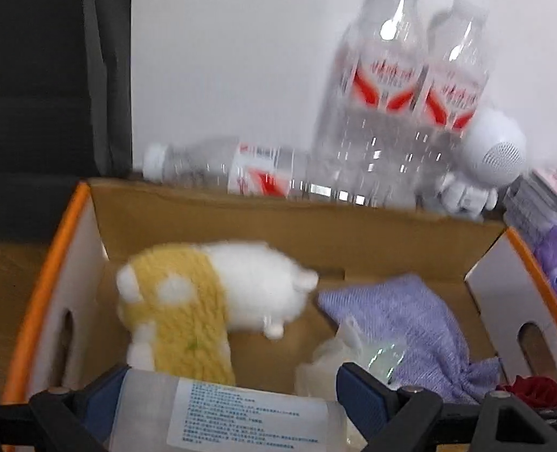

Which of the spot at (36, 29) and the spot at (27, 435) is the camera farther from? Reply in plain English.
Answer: The spot at (36, 29).
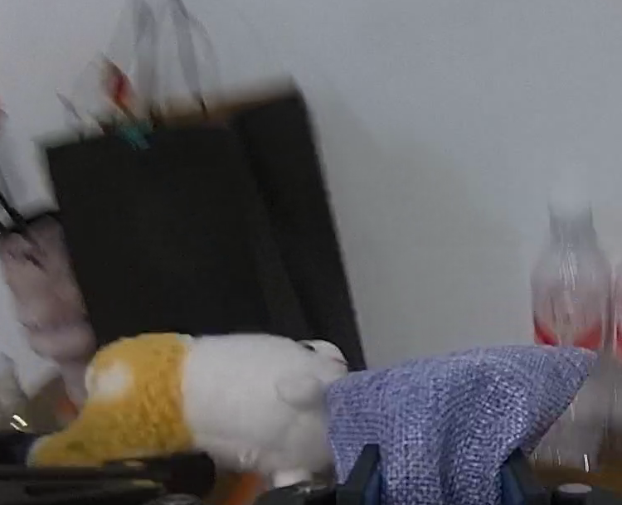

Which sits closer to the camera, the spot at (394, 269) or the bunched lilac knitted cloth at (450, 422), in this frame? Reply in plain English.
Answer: The bunched lilac knitted cloth at (450, 422) is nearer.
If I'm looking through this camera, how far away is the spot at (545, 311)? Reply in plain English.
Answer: 0.431 meters, roughly.
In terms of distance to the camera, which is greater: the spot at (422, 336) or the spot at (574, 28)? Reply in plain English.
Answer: The spot at (422, 336), I'd say.
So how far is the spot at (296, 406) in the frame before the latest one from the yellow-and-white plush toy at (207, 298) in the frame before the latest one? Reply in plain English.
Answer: About 0.098 meters.
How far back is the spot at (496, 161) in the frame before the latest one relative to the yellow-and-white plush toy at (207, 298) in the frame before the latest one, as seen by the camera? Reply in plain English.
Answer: Estimated 0.134 meters.
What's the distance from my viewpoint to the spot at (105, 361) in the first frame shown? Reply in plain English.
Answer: I'd say 0.217 meters.
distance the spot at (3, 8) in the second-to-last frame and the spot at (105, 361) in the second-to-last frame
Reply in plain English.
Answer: About 0.225 meters apart.
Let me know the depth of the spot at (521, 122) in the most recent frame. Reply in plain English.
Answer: Estimated at 0.430 meters.
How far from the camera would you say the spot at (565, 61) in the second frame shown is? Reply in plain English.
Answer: Maybe 0.395 meters.
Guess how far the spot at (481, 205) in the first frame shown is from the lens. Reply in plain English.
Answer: Estimated at 0.400 meters.
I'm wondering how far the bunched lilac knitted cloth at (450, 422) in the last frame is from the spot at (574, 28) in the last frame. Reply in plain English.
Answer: ~0.346 meters
